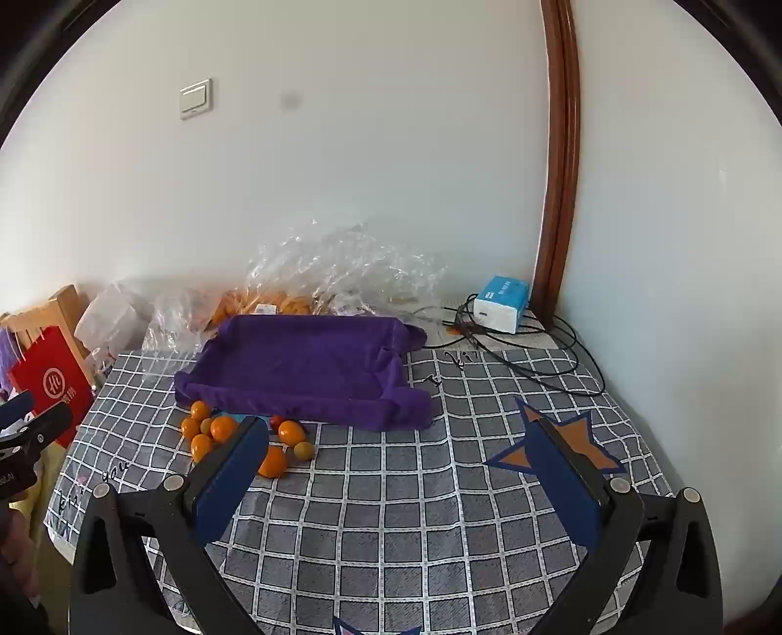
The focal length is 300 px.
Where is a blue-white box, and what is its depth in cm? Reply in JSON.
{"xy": [498, 307], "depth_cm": 54.2}
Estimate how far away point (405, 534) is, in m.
0.256
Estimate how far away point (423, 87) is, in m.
0.452
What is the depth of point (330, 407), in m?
0.374
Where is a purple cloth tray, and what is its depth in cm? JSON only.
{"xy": [330, 369], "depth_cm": 46.5}
